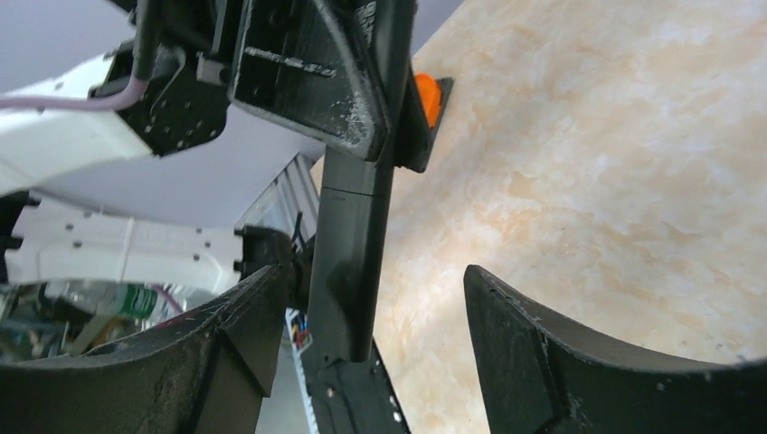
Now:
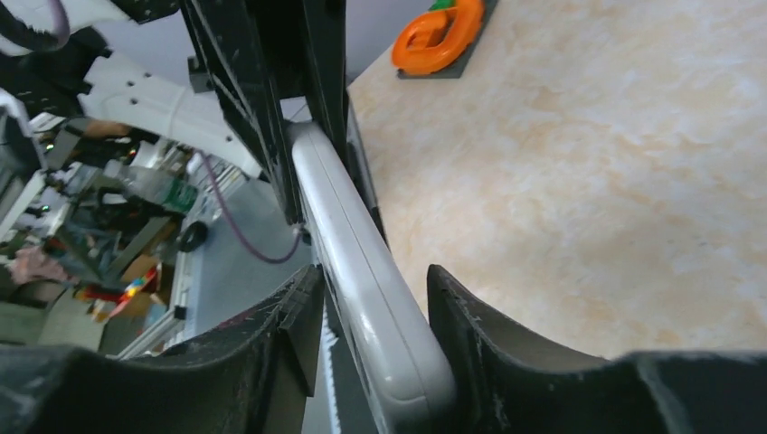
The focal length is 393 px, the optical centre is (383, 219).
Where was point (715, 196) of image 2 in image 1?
[718, 291]
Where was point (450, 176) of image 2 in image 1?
[434, 270]
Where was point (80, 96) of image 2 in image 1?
[8, 252]
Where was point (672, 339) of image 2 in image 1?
out of view
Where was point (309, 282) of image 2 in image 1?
on the gripper
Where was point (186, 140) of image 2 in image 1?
[145, 274]
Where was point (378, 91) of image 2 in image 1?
hidden
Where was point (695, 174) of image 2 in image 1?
[692, 267]
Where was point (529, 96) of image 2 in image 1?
[503, 182]
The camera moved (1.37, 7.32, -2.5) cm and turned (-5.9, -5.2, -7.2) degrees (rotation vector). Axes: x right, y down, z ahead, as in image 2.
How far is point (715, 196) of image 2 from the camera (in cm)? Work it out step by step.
In image 1: (718, 291)
Lens distortion: small
Without the rotation = (718, 291) rotated by (5.9, 5.2, 7.2) degrees = (767, 300)
Shift in y = 300 - 196 = 104 px
Pixels from centre = 300 - 219 = 81 px
Depth = (focal length * move down - pixels from centre * move ahead) / shift = (393 * 7.32 - 81 * (-2.5)) / 104 = (2876.76 - (-202.5)) / 104 = 3079.26 / 104 = 29.6 cm
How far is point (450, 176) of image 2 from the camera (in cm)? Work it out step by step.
In image 1: (434, 270)
Lens distortion: small
Without the rotation = (434, 270) rotated by (5.9, 5.2, 7.2) degrees = (466, 238)
Shift in y = 238 - 176 = 62 px
Pixels from centre = 238 - 219 = 19 px
Depth = (focal length * move down - pixels from centre * move ahead) / shift = (393 * 7.32 - 19 * (-2.5)) / 62 = (2876.76 - (-47.5)) / 62 = 2924.26 / 62 = 47.2 cm
